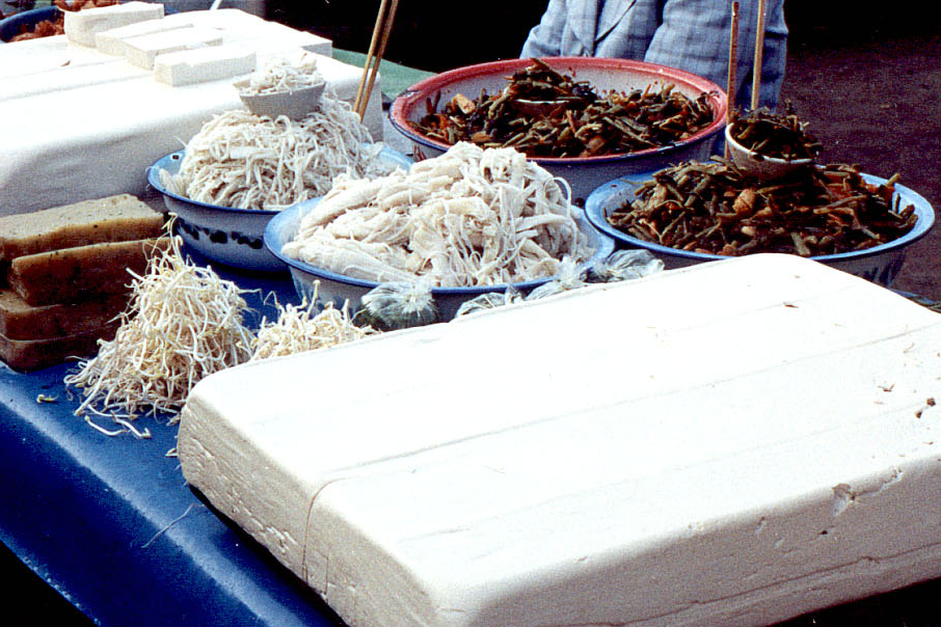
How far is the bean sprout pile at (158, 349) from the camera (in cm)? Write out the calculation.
Opposite edges: (221, 278), (101, 432)
Real span ≈ 29.5 cm
Apparent span = √((221 − 101)² + (432 − 278)²) = 195 px
Focal length ≈ 1270 px
Depth = focal length × real span / apparent span = 1270 × 29.5 / 195 = 192.1 cm
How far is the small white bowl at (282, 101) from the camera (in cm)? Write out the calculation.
Opposite edges: (239, 98), (325, 87)
Real span ≈ 17.1 cm
Apparent span = √((325 − 239)² + (98 − 87)²) = 87 px
Depth = focal length × real span / apparent span = 1270 × 17.1 / 87 = 249.6 cm
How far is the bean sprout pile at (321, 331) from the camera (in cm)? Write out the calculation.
Opposite edges: (251, 355), (376, 331)
Real span ≈ 19.0 cm
Apparent span = √((376 − 251)² + (355 − 331)²) = 127 px
Depth = focal length × real span / apparent span = 1270 × 19.0 / 127 = 190.0 cm
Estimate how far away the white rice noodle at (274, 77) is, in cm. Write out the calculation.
Opposite edges: (234, 83), (318, 68)
Real span ≈ 17.2 cm
Apparent span = √((318 − 234)² + (83 − 68)²) = 85 px
Depth = focal length × real span / apparent span = 1270 × 17.2 / 85 = 257.0 cm
